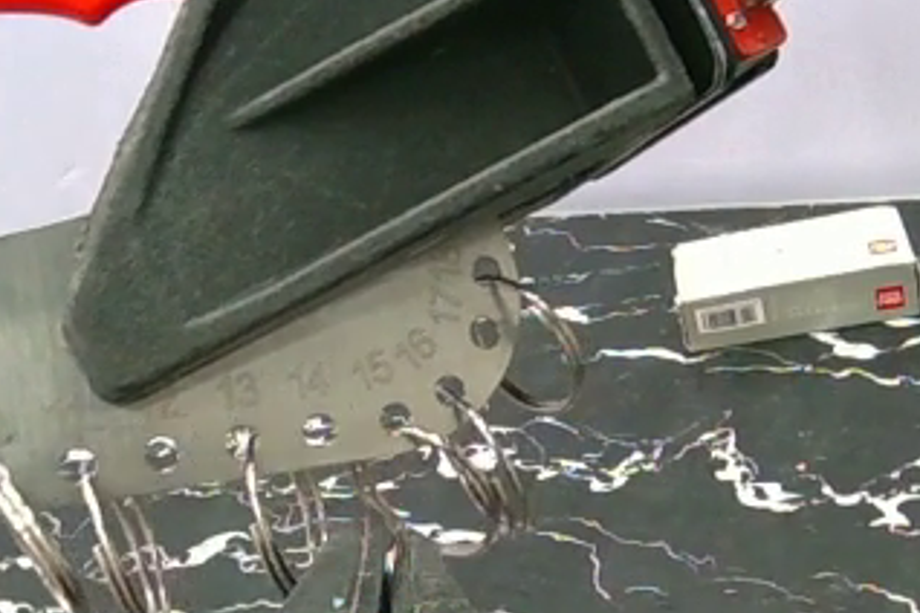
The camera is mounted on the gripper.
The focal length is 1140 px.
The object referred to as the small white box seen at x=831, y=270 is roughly 11cm long.
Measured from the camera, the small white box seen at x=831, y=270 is 55cm away.
